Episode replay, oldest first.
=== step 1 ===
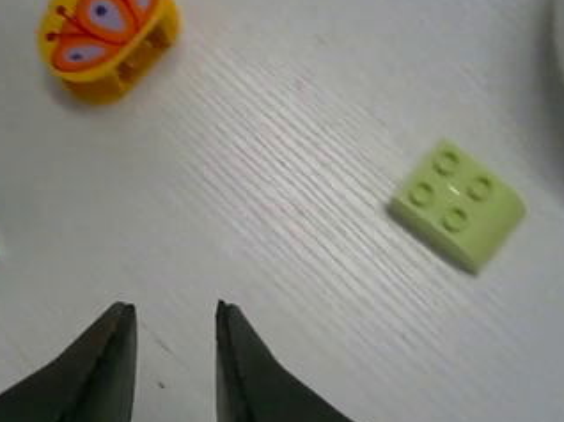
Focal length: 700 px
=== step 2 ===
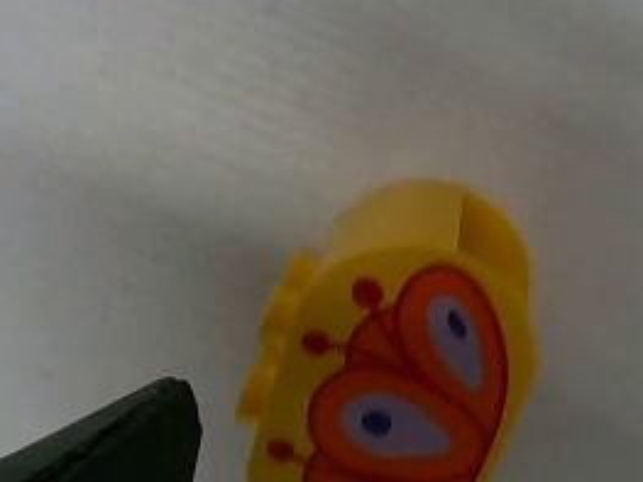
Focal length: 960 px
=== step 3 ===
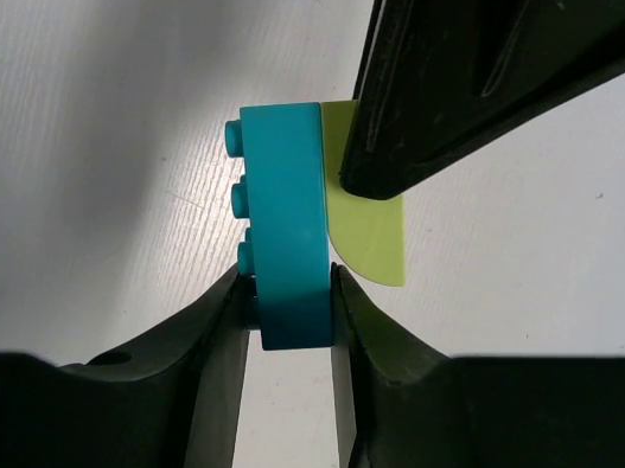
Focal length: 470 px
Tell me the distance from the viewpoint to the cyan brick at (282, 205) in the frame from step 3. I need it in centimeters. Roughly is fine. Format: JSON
{"answer_cm": 12}

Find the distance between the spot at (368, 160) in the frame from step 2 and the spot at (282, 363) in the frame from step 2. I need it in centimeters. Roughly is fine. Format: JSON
{"answer_cm": 4}

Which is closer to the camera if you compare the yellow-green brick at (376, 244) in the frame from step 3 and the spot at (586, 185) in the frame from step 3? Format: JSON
{"answer": "yellow-green brick at (376, 244) in the frame from step 3"}

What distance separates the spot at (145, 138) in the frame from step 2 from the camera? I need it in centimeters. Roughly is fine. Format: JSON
{"answer_cm": 17}

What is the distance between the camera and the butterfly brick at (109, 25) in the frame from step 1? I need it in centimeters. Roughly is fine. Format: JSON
{"answer_cm": 28}

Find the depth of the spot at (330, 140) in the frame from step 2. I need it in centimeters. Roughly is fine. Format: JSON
{"answer_cm": 17}

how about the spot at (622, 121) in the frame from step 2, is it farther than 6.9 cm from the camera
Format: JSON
{"answer": true}

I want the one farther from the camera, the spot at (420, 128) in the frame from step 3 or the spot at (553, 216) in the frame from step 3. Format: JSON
{"answer": "spot at (553, 216) in the frame from step 3"}

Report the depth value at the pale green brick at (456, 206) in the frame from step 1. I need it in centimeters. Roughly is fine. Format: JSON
{"answer_cm": 28}

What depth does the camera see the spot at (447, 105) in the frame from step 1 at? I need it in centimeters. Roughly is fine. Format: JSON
{"answer_cm": 31}

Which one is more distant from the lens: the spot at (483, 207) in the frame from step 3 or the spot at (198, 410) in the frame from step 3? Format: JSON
{"answer": "spot at (483, 207) in the frame from step 3"}

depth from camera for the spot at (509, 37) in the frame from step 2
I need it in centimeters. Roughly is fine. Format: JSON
{"answer_cm": 16}

